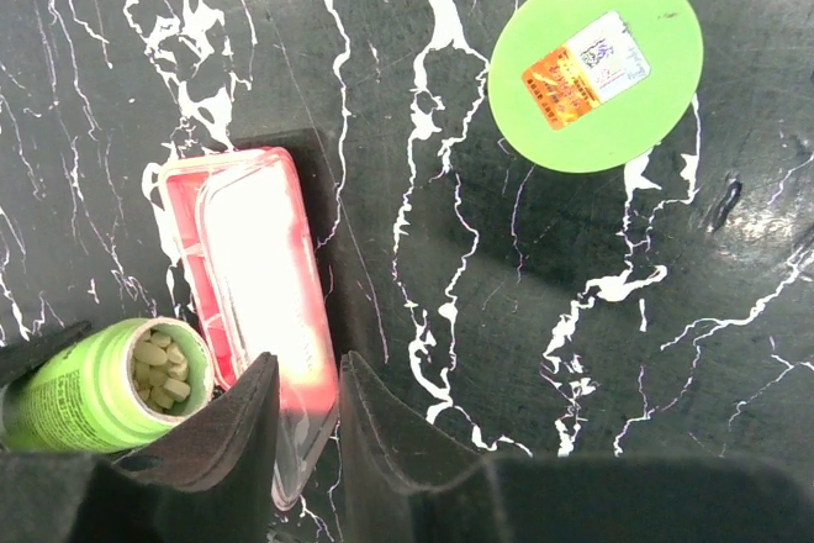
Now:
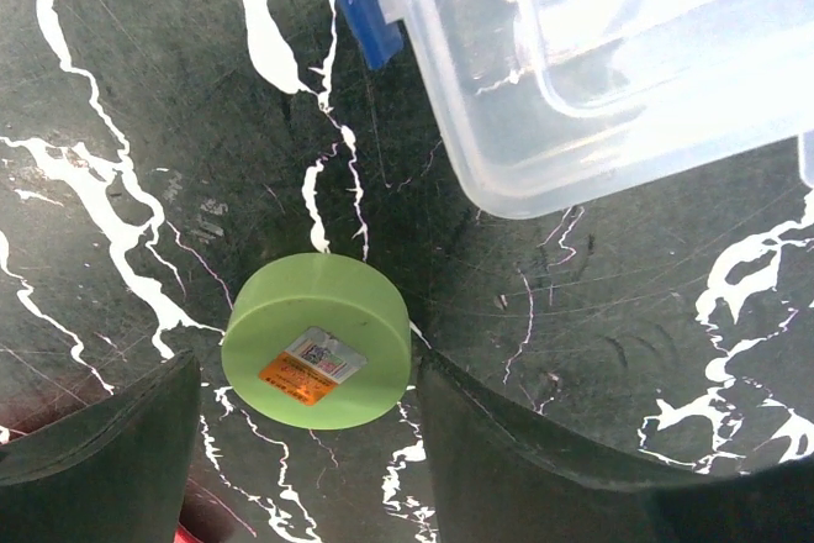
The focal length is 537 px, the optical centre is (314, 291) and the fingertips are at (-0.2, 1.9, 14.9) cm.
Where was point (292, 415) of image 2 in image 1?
[531, 140]
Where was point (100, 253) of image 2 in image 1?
out of view
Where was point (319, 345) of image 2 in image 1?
[606, 41]
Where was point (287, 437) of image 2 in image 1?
[485, 224]
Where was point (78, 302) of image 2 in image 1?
out of view
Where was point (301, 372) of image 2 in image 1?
[569, 77]
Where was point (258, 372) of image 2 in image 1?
[524, 70]
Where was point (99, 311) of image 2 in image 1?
[384, 14]
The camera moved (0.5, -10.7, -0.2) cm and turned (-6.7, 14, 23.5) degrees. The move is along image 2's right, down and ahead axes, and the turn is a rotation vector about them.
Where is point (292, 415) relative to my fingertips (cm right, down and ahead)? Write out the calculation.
In image 1: (531, 140)
Lens distortion: small
Corrected for the turn = (531, 140) rotated by (6.7, -14, -23.5) degrees = (311, 32)
Shift in y = 32 - 415 = -383 px
Pixels from centre = 32 - 291 = -259 px
Depth = (focal length · move down - pixels from centre · move ahead) / shift = (537 · (-10.7) - (-259) · (-0.2)) / (-383) = (-5745.9 - 51.8) / (-383) = -5797.7 / (-383) = 15.1 cm
Right of the camera = (x - centre x) · depth / focal length = (292 - 314) · 15.1 / 537 = -0.6 cm
Down from the camera = (y - centre y) · depth / focal length = (415 - 291) · 15.1 / 537 = 3.5 cm
Offset = (right, down, depth) - fingertips = (-0.6, 3.5, 15.1) - (-0.2, 1.9, 14.9) = (-0.4, 1.6, 0.2) cm
If I closed now, would that point be between the fingertips? maybe
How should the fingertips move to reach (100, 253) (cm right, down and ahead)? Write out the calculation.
In image 1: out of view, so can't triangulate
Depth ≈ 14.3 cm
Right of the camera = (x - centre x) · depth / focal length = (100 - 314) · 14.3 / 537 = -5.7 cm
Down from the camera = (y - centre y) · depth / focal length = (253 - 291) · 14.3 / 537 = -1.0 cm
Offset = (right, down, depth) - fingertips = (-5.7, -1.0, 14.3) - (-0.2, 1.9, 14.9) = (-5.5, -2.9, -0.6) cm
If I closed now, would that point be between the fingertips? no
